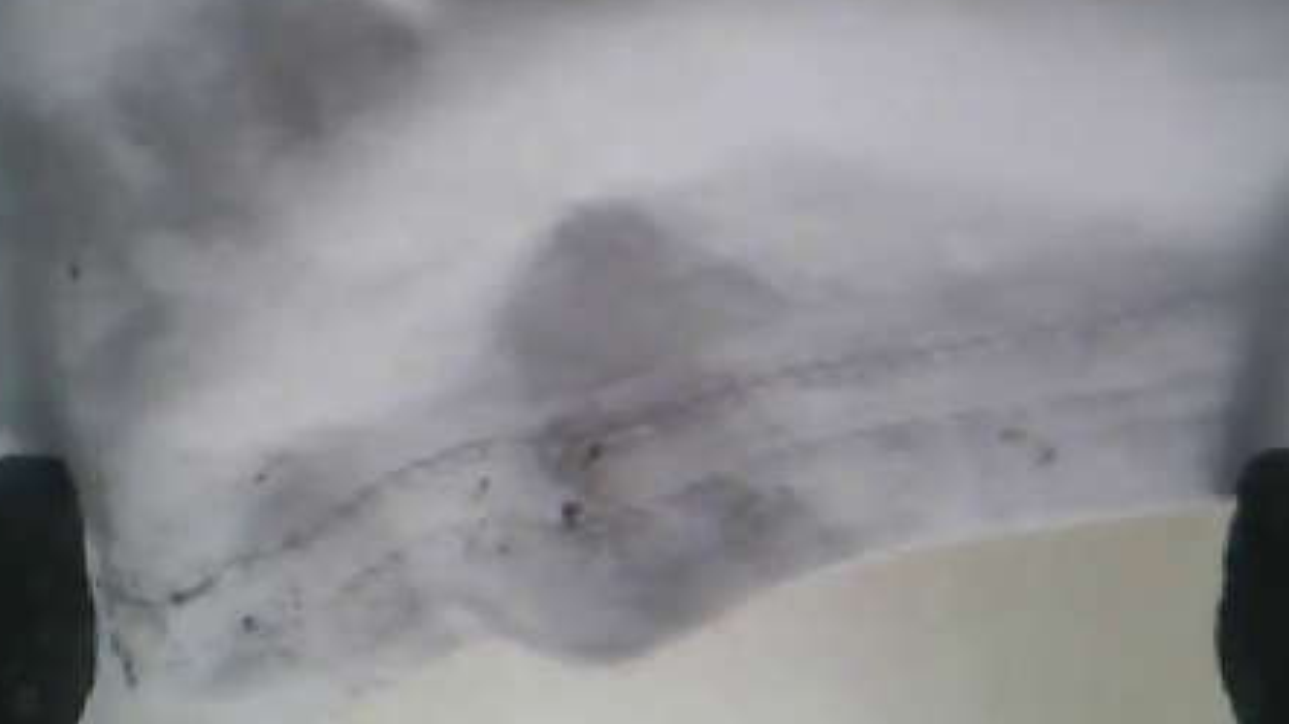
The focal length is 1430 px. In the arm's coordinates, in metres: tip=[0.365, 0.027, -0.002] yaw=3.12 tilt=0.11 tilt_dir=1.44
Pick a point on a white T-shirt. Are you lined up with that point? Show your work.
White T-shirt: pixel (592, 82)
Spot straight below the gripper: (667, 503)
Gap right in the picture ≈ -0.007 m
Gap up in the picture ≈ 0.039 m
Picture right, in the arm's axes = (cos(yaw), sin(yaw)) = (cos(3.12), sin(3.12)) = (-1.000, 0.022)
Picture up, in the arm's axes = (-sin(yaw), cos(yaw)) = (-0.022, -1.000)
Move = gap right × picture right + gap up × picture up = -0.007 × (-1.000, 0.022) + 0.039 × (-0.022, -1.000) = (0.006, -0.039) m
Goal = tip + move = (0.365, 0.027) + (0.006, -0.039) = (0.371, -0.012) m
Length of the move = √(0.006² + (-0.039)²) = 0.039 m
Lined up (within 0.02 m)? 0.039 ≥ 0.02, so no
